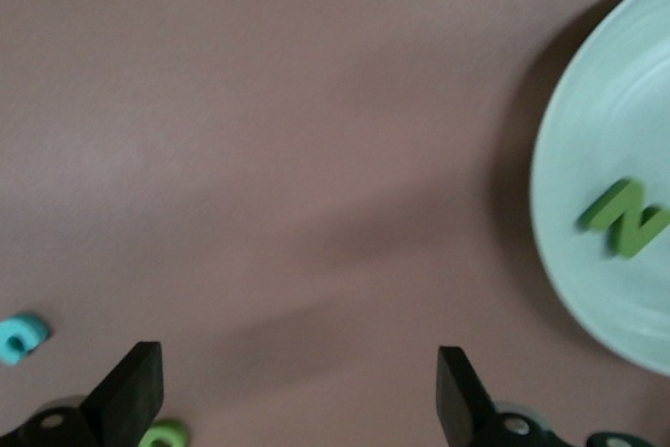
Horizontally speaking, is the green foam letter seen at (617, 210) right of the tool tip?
Yes.
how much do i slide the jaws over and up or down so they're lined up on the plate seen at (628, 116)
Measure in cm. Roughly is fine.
Right: 15cm, up: 9cm.
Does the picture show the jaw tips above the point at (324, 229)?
No.
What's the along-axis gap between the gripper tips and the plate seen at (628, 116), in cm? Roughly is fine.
6cm.
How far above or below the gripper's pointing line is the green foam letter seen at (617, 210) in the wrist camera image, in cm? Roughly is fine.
Up: 5cm.
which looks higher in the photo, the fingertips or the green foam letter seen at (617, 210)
The green foam letter seen at (617, 210).
